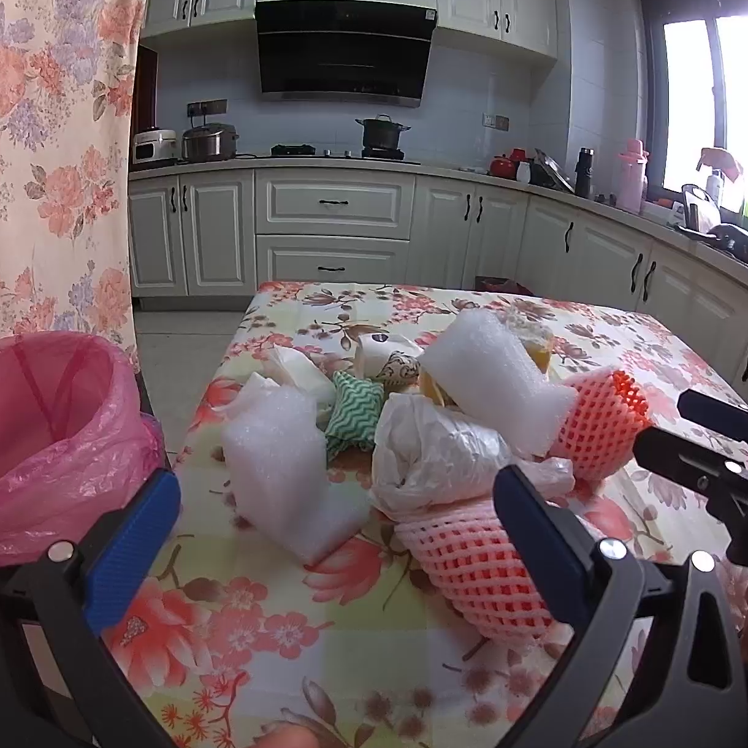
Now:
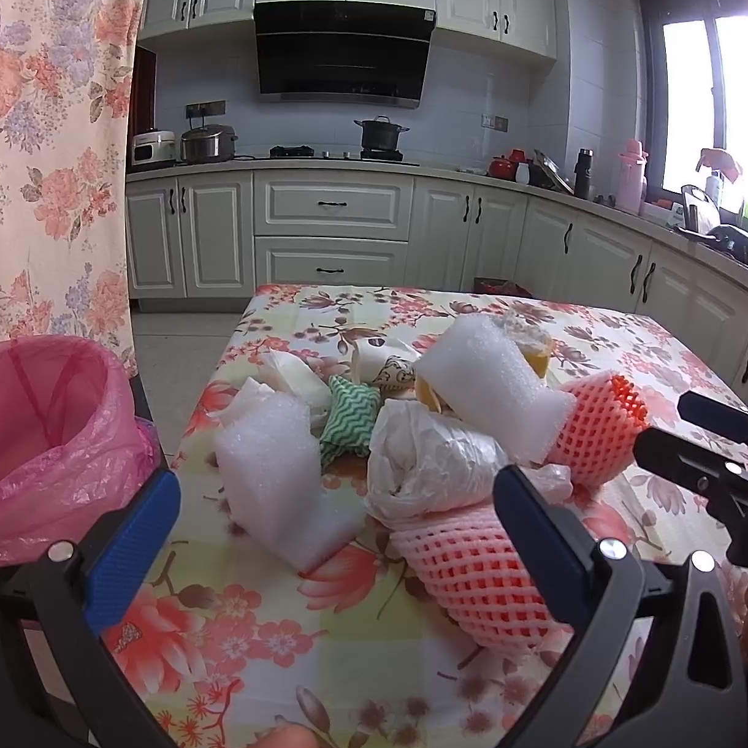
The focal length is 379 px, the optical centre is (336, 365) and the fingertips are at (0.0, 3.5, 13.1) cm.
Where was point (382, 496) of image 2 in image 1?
[387, 488]
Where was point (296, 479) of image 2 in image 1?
[303, 471]
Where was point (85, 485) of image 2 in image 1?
[92, 478]
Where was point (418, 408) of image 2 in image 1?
[422, 401]
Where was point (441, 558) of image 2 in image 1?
[446, 549]
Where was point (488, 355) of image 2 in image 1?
[491, 348]
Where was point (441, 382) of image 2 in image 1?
[444, 376]
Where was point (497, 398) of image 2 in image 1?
[500, 390]
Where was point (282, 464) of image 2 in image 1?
[290, 455]
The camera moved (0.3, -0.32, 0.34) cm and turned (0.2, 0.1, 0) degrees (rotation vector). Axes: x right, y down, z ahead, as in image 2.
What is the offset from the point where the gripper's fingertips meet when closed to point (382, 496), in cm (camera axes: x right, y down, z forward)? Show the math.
Match in image 1: (387, 488)
Lens distortion: small
Corrected for the turn = (387, 488) rotated by (-0.2, -0.1, 0) degrees = (386, 489)
Parallax in y = 489 - 496 = -7 px, too small to triangulate
Depth by eye: about 21.5 cm
Right of the camera: about 2.8 cm
Down from the camera: about 7.8 cm
From the fingertips = (right, down, depth) - fingertips = (2.8, 7.8, 21.5) - (0.0, 3.5, 13.1) = (2.8, 4.3, 8.4) cm
Between the fingers? no
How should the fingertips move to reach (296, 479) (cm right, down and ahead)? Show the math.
Match in image 1: (303, 471)
Lens distortion: small
Corrected for the turn = (303, 471) rotated by (-0.2, -0.1, 0) degrees = (302, 472)
Parallax in y = 472 - 479 = -7 px, too small to triangulate
Depth by eye: about 20.5 cm
Right of the camera: about -2.2 cm
Down from the camera: about 6.4 cm
From the fingertips = (right, down, depth) - fingertips = (-2.2, 6.4, 20.5) - (0.0, 3.5, 13.1) = (-2.2, 2.9, 7.4) cm
Between the fingers? no
